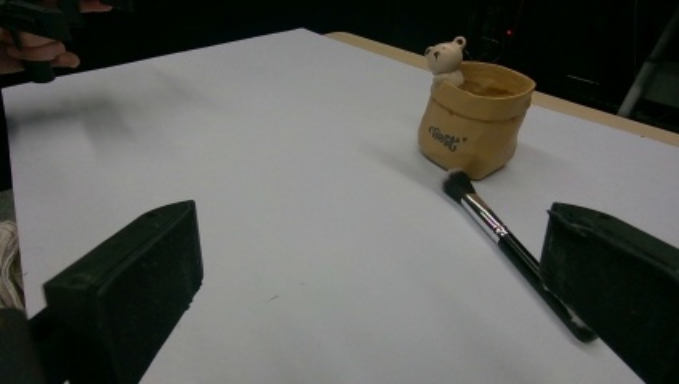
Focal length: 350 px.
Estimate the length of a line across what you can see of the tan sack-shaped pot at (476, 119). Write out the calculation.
Real size ≈ 9.8 cm
Edge pixels: (448, 168), (482, 63)
Apparent size = sqrt((482 - 448)^2 + (168 - 63)^2) = 110 px
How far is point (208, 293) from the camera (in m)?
0.21
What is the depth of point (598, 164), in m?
0.31
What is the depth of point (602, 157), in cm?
32.1
